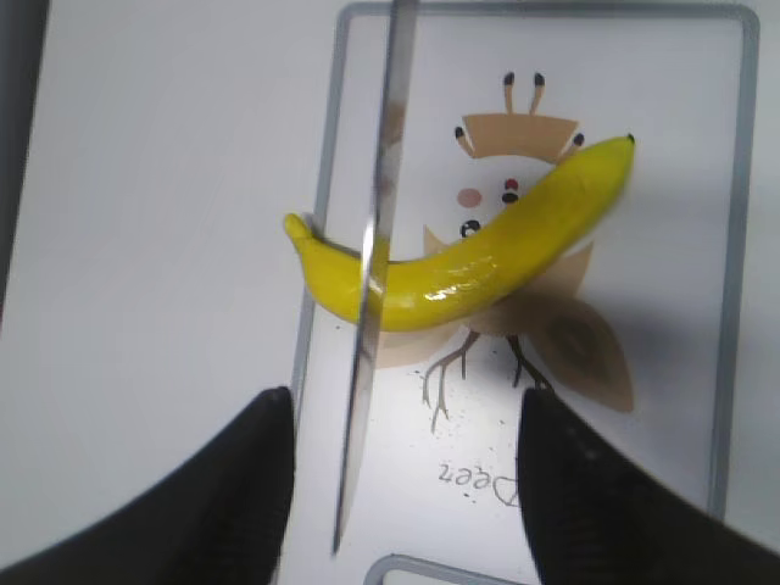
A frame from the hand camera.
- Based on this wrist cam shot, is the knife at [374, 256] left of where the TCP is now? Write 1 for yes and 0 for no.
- 1
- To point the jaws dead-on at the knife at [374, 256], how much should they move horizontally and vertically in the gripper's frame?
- The gripper should go 1.4 centimetres left and 3.1 centimetres down.
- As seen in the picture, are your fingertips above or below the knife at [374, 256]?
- The fingertips appear below the knife at [374, 256] in the picture.
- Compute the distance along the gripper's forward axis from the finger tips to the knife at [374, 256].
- 20.4 centimetres ahead.
